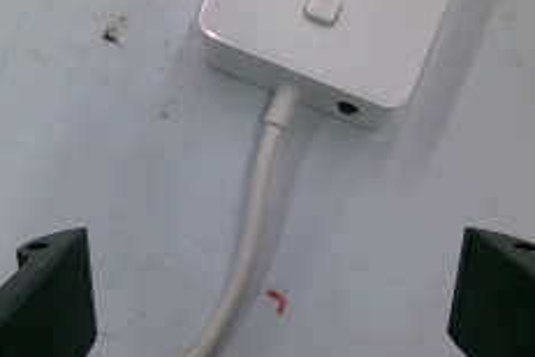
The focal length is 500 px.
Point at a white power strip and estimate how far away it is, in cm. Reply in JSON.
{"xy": [332, 33], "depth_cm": 18.9}
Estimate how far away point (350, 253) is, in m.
0.21
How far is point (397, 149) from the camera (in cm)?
21.5
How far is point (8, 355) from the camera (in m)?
0.07
